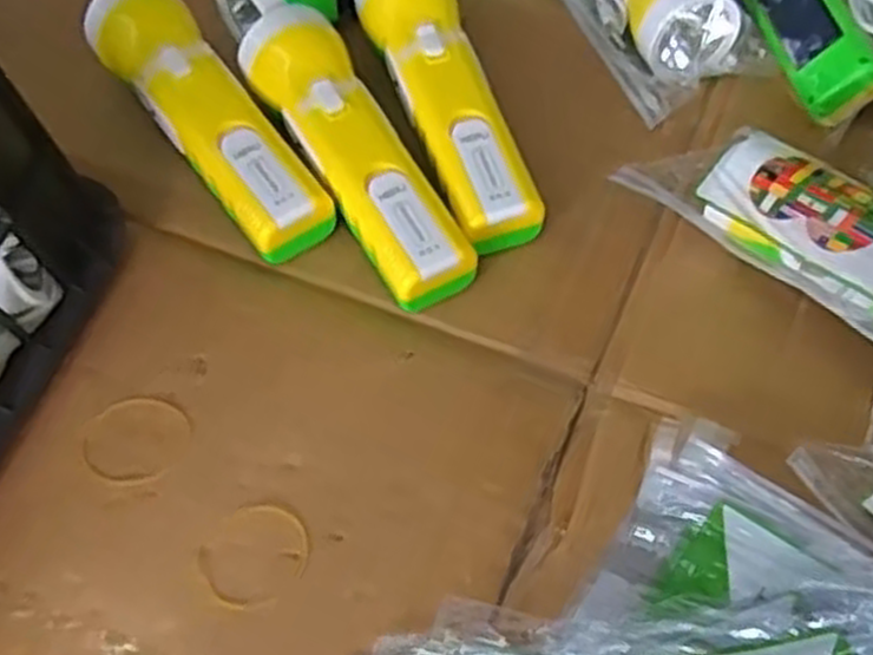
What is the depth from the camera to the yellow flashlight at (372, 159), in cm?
45.7
